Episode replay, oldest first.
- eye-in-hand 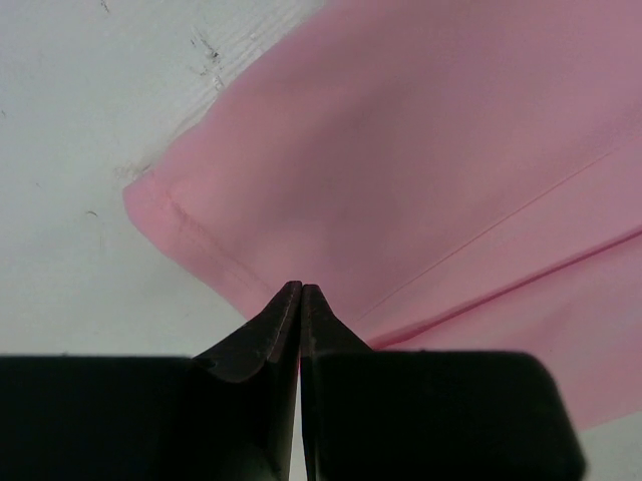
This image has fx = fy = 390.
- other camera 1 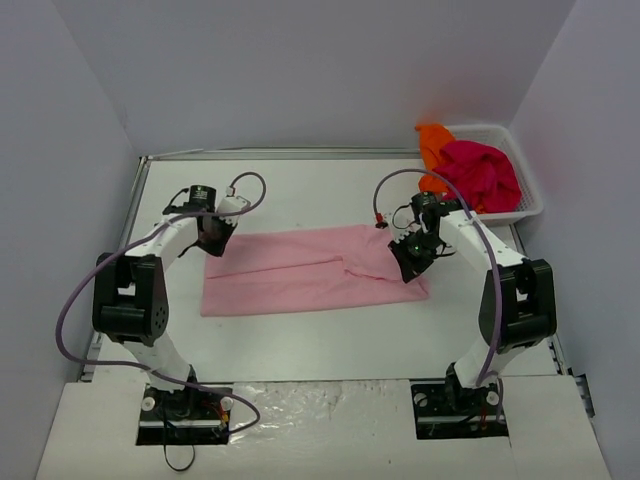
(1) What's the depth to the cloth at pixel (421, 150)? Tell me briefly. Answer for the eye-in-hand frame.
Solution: 161 mm or so.
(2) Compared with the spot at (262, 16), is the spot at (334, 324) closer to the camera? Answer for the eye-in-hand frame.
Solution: Yep
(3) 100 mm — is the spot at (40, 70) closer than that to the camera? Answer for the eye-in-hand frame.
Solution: Nope
